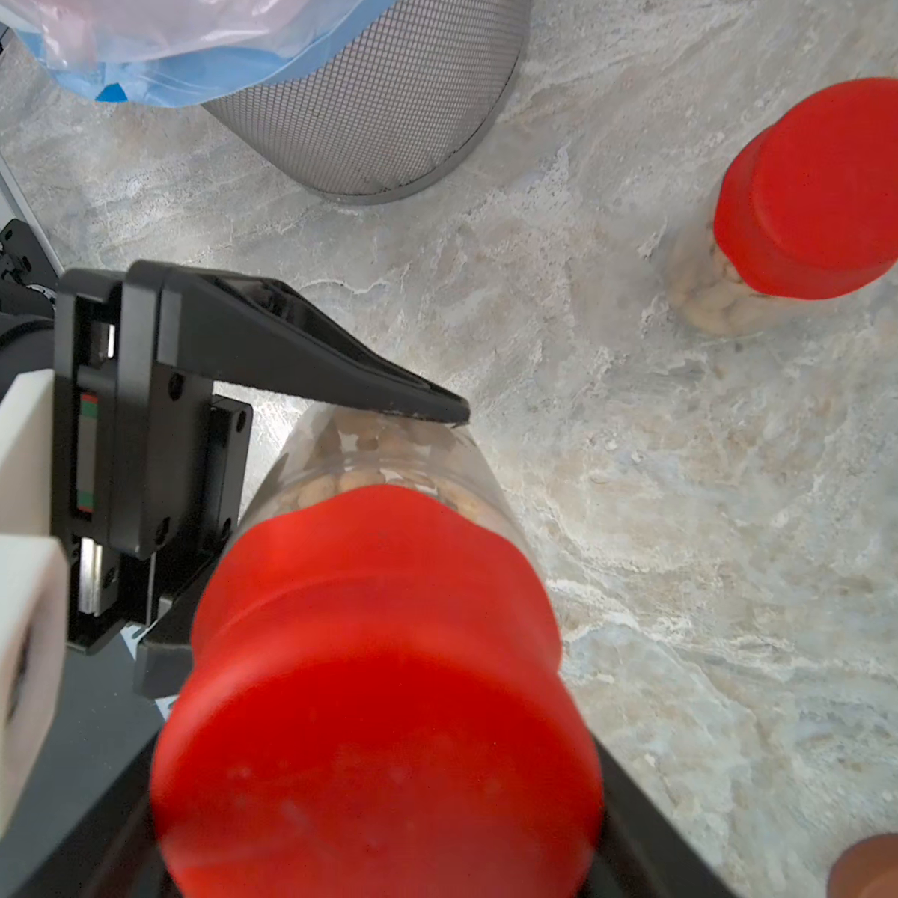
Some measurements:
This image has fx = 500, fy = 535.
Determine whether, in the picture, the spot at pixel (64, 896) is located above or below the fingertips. below
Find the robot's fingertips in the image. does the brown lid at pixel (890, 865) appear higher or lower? lower
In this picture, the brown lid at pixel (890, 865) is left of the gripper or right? right
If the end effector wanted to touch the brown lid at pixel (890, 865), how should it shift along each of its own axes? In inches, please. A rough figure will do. 11 right; 9 down; 4 forward
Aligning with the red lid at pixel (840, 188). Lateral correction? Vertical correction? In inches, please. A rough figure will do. 7 right; 3 up
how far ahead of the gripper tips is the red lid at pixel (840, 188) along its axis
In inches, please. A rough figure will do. 6
